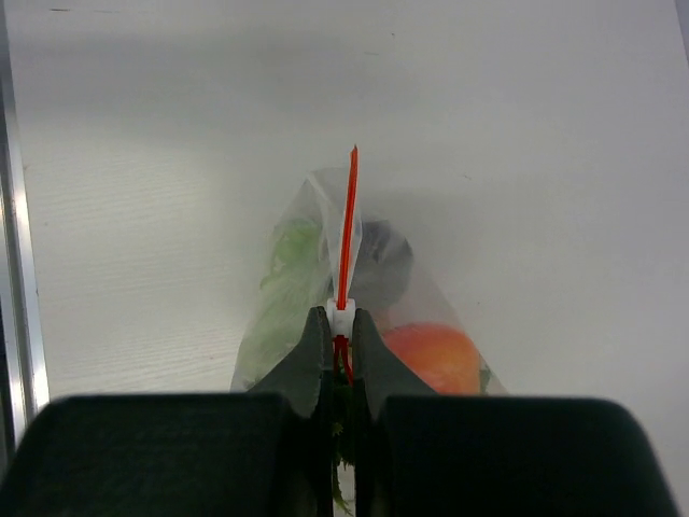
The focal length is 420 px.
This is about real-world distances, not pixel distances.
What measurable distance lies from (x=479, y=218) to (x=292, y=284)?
19.7cm

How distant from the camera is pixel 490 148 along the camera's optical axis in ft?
1.406

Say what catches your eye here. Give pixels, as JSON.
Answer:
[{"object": "zipper", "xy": [348, 215]}]

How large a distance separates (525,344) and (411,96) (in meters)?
0.271

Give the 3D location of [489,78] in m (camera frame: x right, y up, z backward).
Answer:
(0.146, 0.193, -0.436)

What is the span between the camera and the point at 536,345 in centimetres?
41.9

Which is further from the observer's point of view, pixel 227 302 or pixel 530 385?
pixel 530 385

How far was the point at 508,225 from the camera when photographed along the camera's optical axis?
16.72 inches

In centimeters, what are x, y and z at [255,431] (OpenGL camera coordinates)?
(-0.7, -1.3, -3.2)

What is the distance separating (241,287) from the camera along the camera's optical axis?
0.368 metres

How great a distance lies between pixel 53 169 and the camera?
34.6 cm

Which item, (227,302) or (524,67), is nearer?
(227,302)

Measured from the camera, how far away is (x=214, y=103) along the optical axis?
0.377m

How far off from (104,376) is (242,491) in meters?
0.373

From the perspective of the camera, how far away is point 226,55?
0.384m

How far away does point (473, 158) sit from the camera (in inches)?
16.68

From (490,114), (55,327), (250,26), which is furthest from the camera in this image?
(490,114)

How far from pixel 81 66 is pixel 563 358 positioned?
52.4 centimetres
